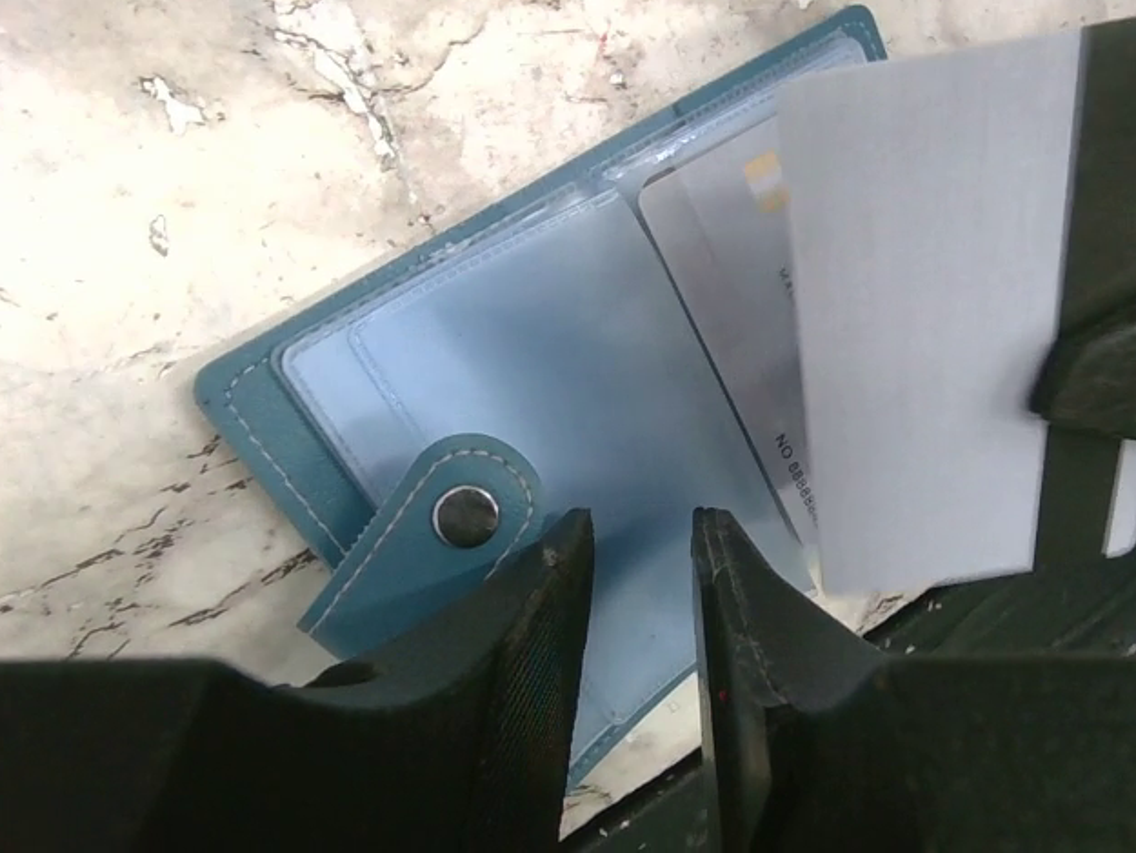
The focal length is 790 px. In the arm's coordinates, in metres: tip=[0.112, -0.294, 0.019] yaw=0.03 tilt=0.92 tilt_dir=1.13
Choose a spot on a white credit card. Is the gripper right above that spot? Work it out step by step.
White credit card: pixel (713, 208)
Going straight down, the gripper lands at: (623, 517)
Offset right in the image ≈ 0.021 m
Offset up in the image ≈ 0.061 m
Image right, in the arm's axes = (cos(yaw), sin(yaw)) = (cos(0.03), sin(0.03)) = (1.000, 0.030)
Image up, in the arm's axes = (-sin(yaw), cos(yaw)) = (-0.030, 1.000)
Move = offset right · image right + offset up · image up = 0.021 · (1.000, 0.030) + 0.061 · (-0.030, 1.000) = (0.019, 0.062) m
Target = tip + move = (0.112, -0.294) + (0.019, 0.062) = (0.131, -0.232) m
Distance to move = √(0.019² + 0.062²) = 0.065 m
Lined up (within 0.02 m)? 0.065 ≥ 0.02, so no
